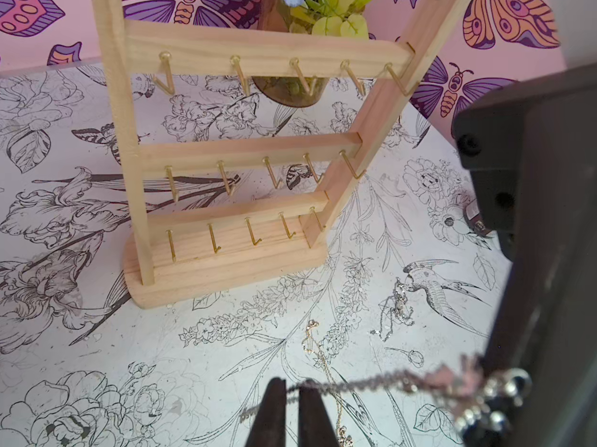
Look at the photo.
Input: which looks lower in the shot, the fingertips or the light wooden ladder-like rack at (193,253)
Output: the fingertips
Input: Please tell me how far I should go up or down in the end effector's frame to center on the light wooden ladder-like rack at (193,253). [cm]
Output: down: 8.6 centimeters
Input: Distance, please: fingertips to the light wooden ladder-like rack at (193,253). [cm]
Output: approx 24.3 centimeters
